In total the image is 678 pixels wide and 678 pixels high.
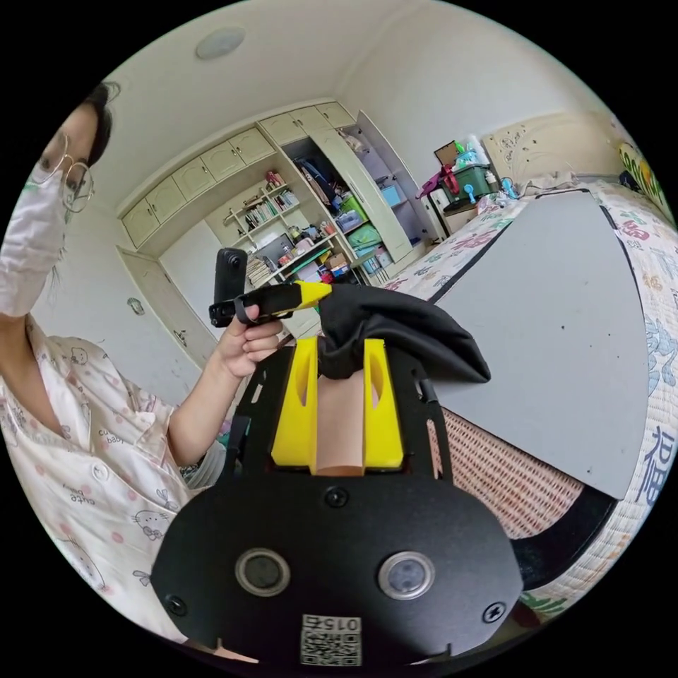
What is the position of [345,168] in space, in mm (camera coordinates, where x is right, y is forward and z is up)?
(64, 2072, 2374)

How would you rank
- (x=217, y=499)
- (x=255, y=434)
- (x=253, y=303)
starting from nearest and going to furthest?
(x=217, y=499) → (x=255, y=434) → (x=253, y=303)

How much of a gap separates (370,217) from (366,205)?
0.555 feet

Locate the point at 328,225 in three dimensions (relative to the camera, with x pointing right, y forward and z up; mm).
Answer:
(-151, 2351, 1565)

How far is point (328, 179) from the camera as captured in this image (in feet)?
7.172

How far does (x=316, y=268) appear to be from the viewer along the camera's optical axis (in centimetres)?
268.3

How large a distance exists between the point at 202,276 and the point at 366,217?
7.837ft

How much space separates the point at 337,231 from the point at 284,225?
805 mm

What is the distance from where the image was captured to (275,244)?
2419 millimetres

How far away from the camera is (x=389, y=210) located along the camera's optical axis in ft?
7.895

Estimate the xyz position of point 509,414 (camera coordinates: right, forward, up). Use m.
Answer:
(0.197, 0.174, -0.081)

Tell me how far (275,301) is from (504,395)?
0.292 m

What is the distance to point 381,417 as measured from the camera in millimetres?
73

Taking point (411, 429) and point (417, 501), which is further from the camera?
point (411, 429)

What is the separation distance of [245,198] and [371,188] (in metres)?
1.797

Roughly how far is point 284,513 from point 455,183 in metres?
2.526

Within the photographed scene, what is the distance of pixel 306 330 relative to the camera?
2.570m

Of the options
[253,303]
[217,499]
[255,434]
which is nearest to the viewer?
[217,499]

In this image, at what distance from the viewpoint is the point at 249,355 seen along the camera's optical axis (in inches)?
9.54

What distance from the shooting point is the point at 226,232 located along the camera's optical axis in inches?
90.25

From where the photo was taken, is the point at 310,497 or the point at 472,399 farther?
the point at 472,399

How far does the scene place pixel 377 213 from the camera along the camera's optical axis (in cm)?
237.1

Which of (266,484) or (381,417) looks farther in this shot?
(381,417)
